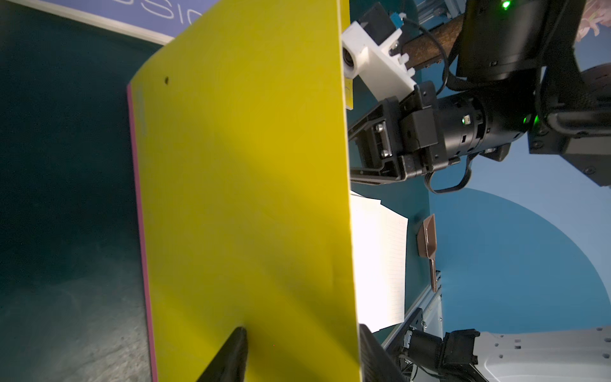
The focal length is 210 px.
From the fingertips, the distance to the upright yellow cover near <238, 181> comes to 64 millimeters.
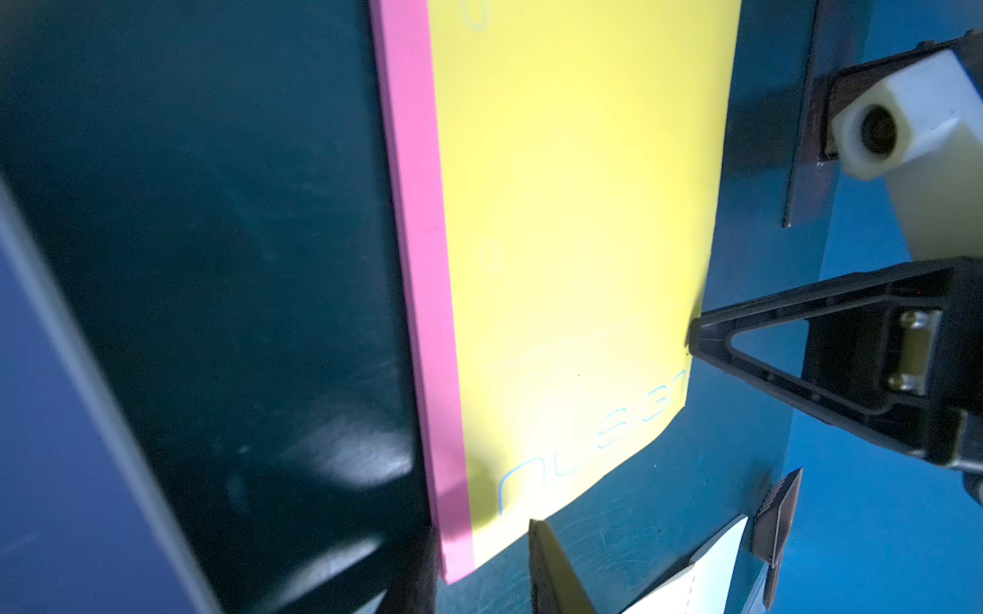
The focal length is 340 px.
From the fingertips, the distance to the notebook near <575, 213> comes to 84 millimeters.
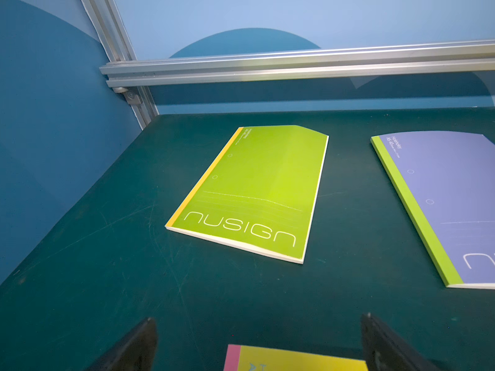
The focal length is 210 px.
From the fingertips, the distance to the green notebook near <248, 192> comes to 161 millimeters.
